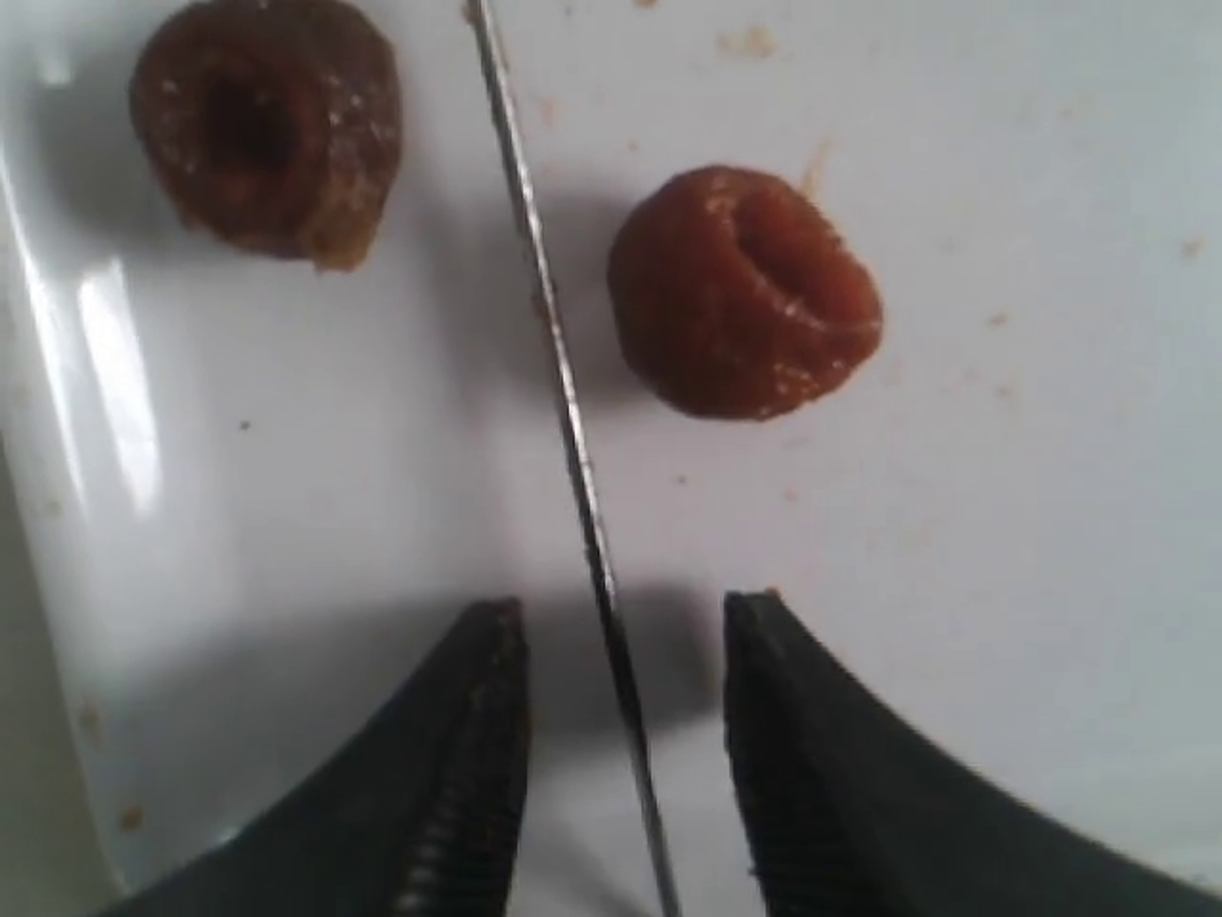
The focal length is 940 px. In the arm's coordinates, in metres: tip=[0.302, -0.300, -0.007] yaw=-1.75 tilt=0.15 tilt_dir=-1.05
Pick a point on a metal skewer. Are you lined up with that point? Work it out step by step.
Metal skewer: pixel (634, 698)
Spot straight below the gripper: (616, 649)
Error right in the image ≈ 0.002 m
Error up in the image ≈ -0.008 m
Image right, in the arm's axes = (cos(yaw), sin(yaw)) = (cos(-1.75), sin(-1.75)) = (-0.178, -0.984)
Image up, in the arm's axes = (-sin(yaw), cos(yaw)) = (0.984, -0.178)
Move = error right × image right + error up × image up = 0.002 × (-0.178, -0.984) + (-0.008) × (0.984, -0.178) = (-0.008, -0.001) m
Target = tip + move = (0.302, -0.300) + (-0.008, -0.001) = (0.294, -0.301) m
Length of the move = √((-0.008)² + (-0.001)²) = 0.008 m
Lined up (within 0.02 m)? 0.008 < 0.02, so yes
